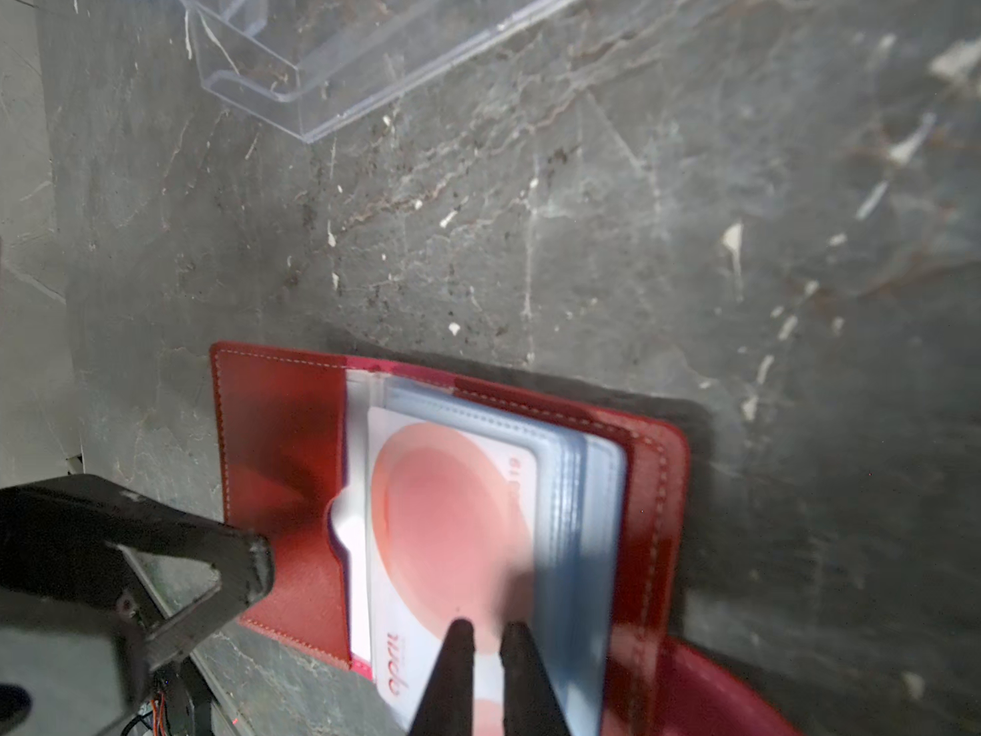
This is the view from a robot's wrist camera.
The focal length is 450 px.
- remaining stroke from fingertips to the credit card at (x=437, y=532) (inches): 0.9
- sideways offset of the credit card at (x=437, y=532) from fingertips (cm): 1.2 left
